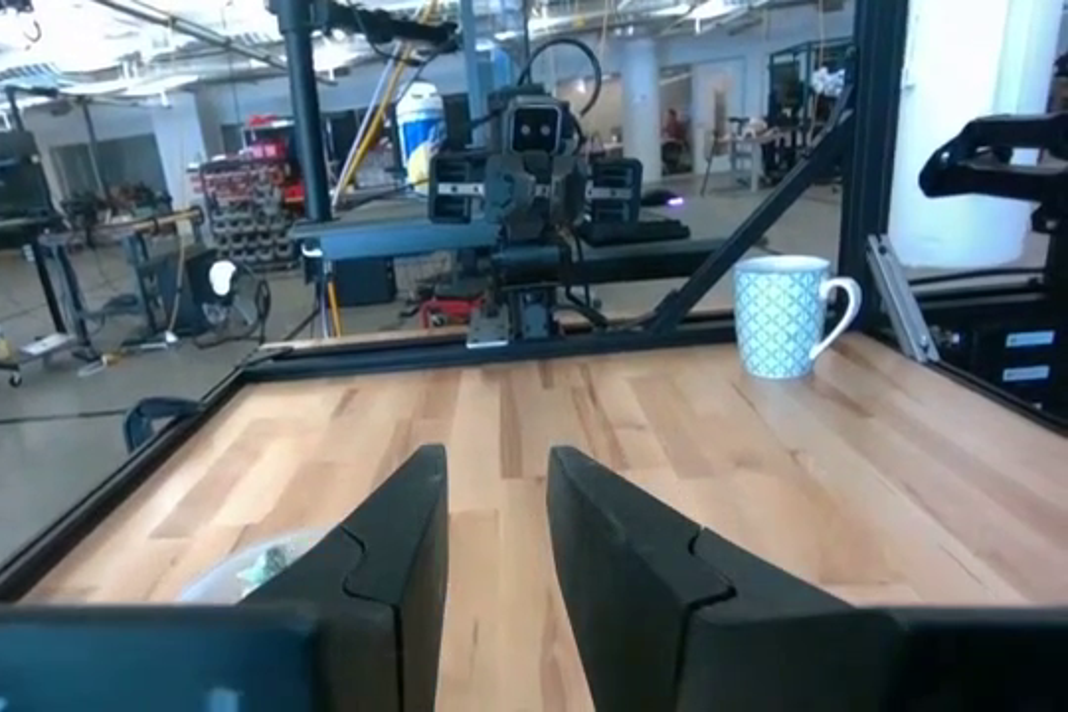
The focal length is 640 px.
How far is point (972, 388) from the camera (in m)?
0.433
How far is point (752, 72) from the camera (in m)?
2.904
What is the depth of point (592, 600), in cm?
8.2
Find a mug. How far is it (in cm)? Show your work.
Position in the image: (784, 285)
Edges: (798, 256), (798, 376)
Size in the image = 376 − 256 = 120 px
True size ≈ 9.2 cm
Depth = focal length × true size ÷ size in the image = 640 × 9.2 ÷ 120 = 49.1 cm
